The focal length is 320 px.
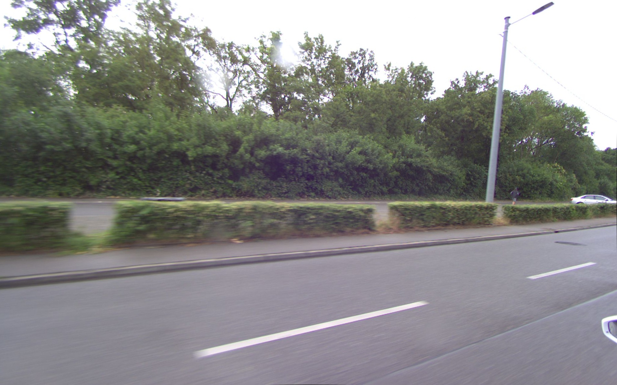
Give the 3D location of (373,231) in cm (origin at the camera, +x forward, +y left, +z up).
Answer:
(997, -199, -112)

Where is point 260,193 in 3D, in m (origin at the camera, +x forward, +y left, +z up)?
(25.80, 4.12, 0.11)

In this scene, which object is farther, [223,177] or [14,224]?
[223,177]

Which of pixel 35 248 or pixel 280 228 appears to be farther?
pixel 280 228

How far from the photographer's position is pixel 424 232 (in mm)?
10502

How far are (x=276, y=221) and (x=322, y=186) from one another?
2026 cm

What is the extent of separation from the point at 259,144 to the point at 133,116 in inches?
353

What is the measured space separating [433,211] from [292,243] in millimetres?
6416

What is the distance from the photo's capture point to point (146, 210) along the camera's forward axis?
683 centimetres

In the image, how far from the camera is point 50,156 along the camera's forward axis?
62.4 ft

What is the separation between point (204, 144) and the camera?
2258 cm

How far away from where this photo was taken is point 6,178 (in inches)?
807

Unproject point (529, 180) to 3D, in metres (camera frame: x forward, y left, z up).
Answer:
(48.65, -33.60, 2.12)

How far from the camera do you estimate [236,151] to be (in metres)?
23.3

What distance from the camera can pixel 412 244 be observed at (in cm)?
894

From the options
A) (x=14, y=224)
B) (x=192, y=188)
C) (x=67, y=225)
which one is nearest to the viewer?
(x=14, y=224)

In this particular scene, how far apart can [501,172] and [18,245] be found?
5767cm

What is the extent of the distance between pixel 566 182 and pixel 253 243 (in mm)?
71716

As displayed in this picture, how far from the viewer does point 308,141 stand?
27.4 meters

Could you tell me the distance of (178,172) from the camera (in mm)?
22452

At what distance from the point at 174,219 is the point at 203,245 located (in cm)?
87

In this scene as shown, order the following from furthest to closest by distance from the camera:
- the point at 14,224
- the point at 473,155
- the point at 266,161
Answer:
the point at 473,155 > the point at 266,161 > the point at 14,224

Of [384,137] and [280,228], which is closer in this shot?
[280,228]
